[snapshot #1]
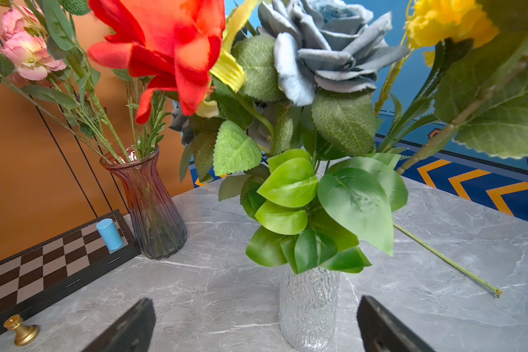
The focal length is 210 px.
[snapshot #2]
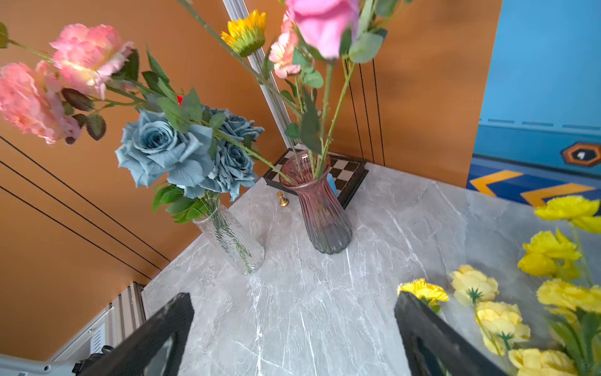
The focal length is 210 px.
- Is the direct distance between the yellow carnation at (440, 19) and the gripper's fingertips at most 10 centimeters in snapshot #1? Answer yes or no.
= no
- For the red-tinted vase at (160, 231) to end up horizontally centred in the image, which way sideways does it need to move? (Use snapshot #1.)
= right
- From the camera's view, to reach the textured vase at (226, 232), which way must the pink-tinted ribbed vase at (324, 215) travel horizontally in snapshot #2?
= left
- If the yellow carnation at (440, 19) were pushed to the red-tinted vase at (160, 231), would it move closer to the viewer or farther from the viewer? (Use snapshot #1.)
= farther
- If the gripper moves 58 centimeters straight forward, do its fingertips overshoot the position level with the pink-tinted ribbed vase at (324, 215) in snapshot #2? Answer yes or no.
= yes
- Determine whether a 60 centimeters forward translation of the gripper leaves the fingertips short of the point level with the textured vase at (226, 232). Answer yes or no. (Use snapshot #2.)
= no
